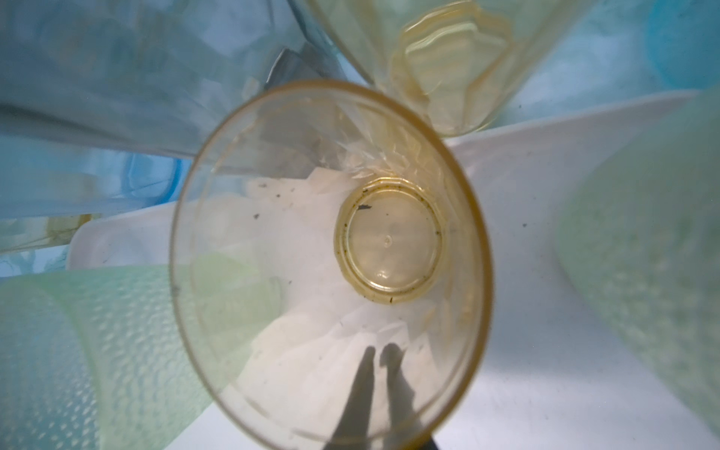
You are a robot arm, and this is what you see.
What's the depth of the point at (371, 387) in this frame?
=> Maybe 0.069 meters.
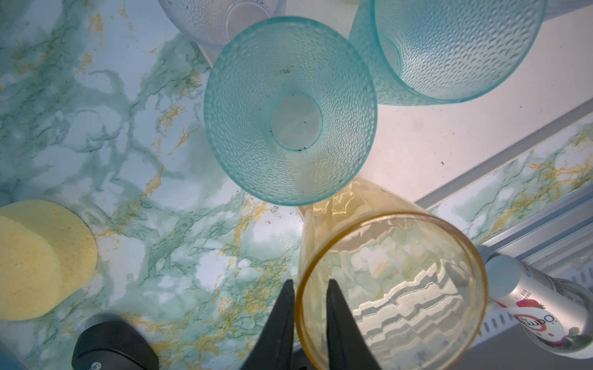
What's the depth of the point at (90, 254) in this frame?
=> Maybe 0.218 meters.
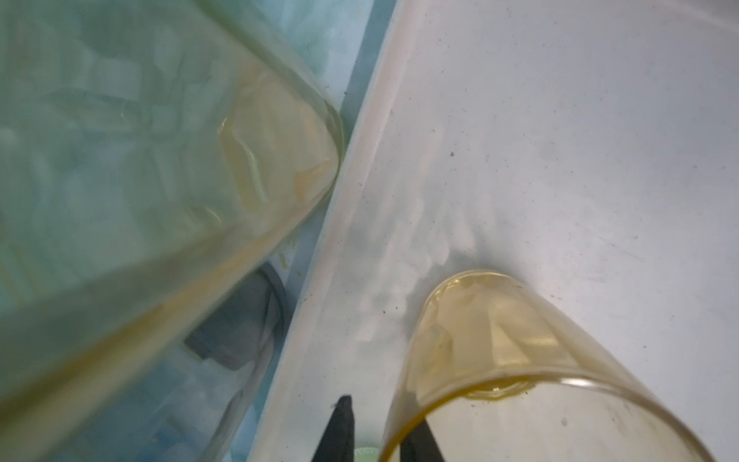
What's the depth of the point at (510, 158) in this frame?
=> Maybe 0.126 meters.
